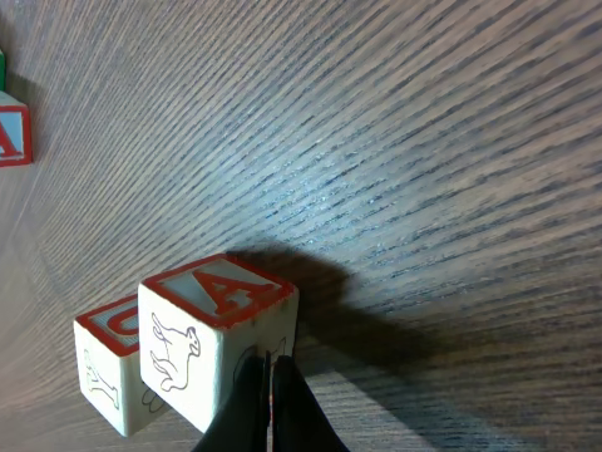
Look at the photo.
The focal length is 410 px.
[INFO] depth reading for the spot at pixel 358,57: 8.5 cm.
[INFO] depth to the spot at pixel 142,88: 13.0 cm.
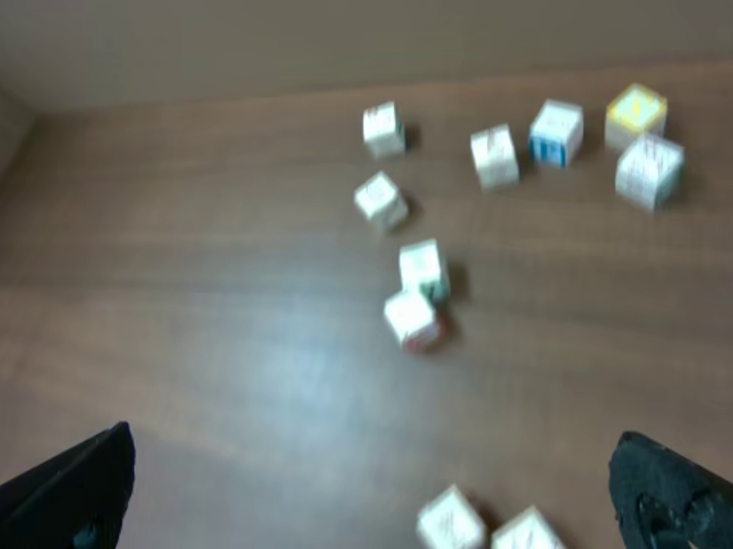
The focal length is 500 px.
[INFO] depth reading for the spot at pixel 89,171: 64.3 cm.
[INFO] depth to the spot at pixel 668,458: 7.8 cm.
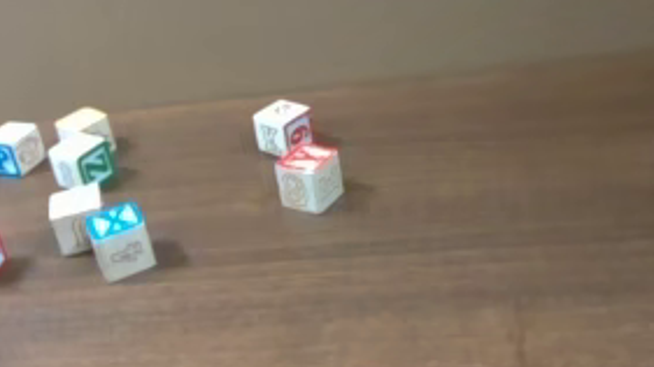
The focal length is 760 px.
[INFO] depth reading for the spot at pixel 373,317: 38.6 cm.
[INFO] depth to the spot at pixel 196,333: 39.4 cm.
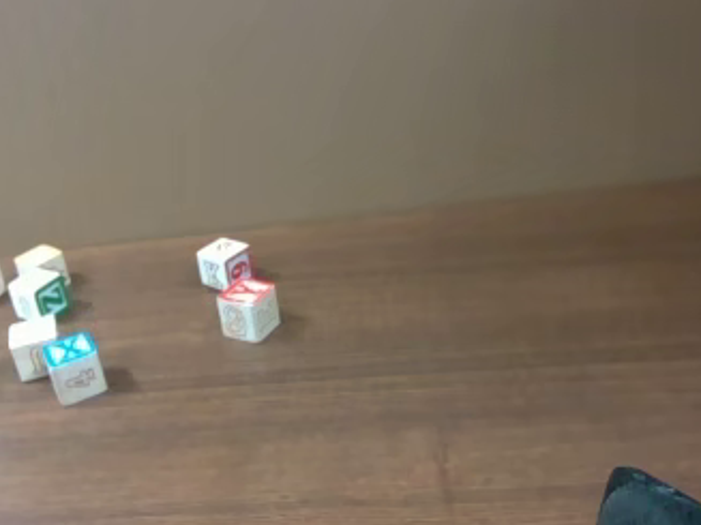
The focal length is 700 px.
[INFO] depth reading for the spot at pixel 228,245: 52.6 cm.
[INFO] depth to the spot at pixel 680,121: 62.4 cm.
